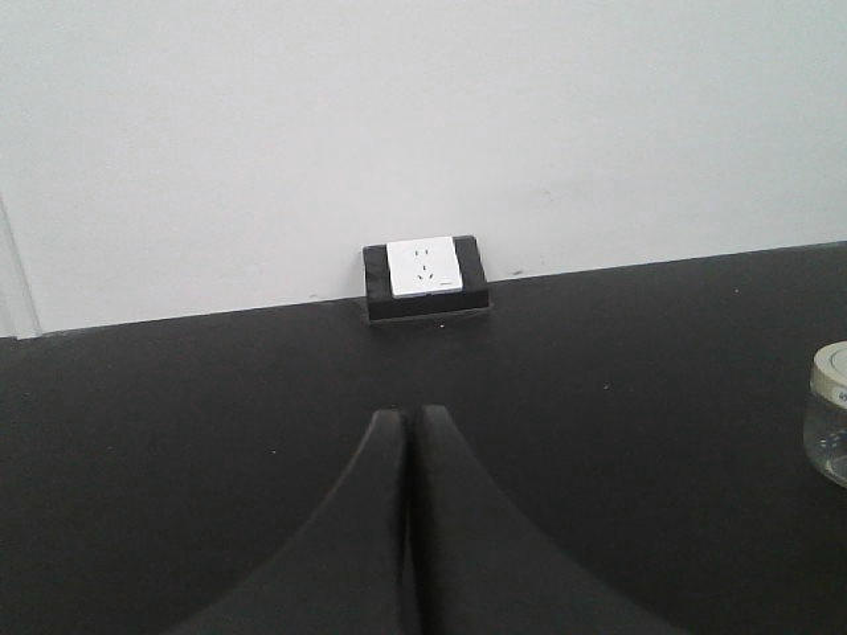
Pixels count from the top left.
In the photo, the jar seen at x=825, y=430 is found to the right of the gripper.
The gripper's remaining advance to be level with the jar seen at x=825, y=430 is 25.3 cm.
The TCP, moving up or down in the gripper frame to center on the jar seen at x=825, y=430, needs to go 16.7 cm down.
